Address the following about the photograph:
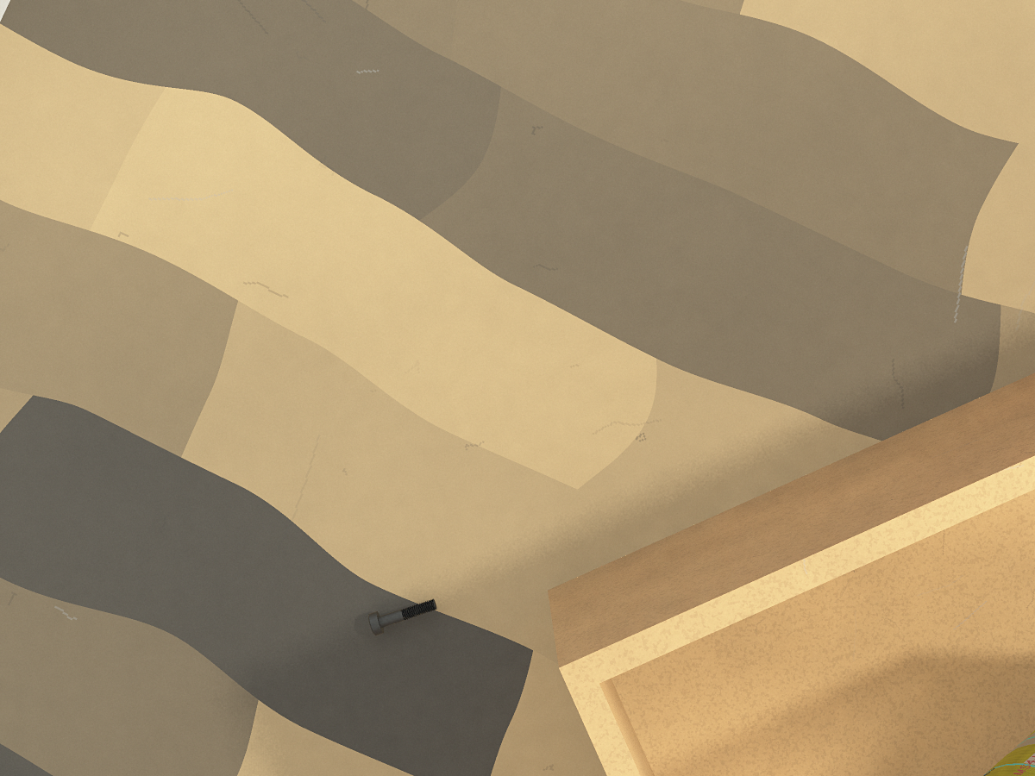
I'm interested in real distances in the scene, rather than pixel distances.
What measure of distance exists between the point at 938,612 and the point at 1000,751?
5.0 centimetres

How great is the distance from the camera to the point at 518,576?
44.1 centimetres

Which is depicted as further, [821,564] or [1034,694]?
[1034,694]

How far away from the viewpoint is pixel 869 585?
43.7 cm

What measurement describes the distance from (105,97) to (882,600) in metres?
0.308

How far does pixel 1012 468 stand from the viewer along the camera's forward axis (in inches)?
12.60

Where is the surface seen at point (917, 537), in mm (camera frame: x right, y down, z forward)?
(97, 36, 320)

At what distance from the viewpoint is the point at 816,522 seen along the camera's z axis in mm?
356

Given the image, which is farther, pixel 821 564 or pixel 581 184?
pixel 581 184

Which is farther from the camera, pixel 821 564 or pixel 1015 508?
pixel 1015 508

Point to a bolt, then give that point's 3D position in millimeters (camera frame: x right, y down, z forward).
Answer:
(398, 616), at (-39, 75, 435)

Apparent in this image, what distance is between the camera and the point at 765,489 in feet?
1.445

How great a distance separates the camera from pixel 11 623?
1.446 ft

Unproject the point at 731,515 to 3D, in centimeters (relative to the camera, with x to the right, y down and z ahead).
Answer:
(6.9, 4.1, 42.7)

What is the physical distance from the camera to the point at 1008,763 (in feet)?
1.131

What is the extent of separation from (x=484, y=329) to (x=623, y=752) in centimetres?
16.5

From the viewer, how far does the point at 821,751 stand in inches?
17.23

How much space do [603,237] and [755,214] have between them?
0.168ft
